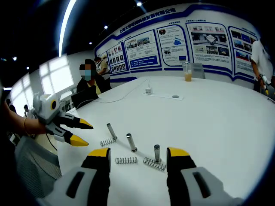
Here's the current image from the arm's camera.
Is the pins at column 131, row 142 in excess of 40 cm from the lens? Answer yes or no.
no
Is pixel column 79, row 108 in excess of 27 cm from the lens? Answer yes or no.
yes
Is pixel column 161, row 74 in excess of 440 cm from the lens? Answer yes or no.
no
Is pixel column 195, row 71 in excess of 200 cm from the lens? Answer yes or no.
no
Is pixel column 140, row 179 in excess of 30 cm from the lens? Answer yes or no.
no
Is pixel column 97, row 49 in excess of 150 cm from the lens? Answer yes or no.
yes
